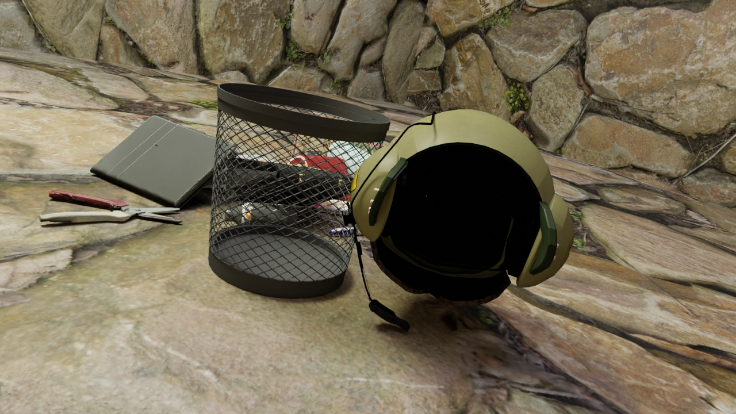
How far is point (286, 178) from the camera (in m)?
0.844
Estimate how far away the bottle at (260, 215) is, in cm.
82.9
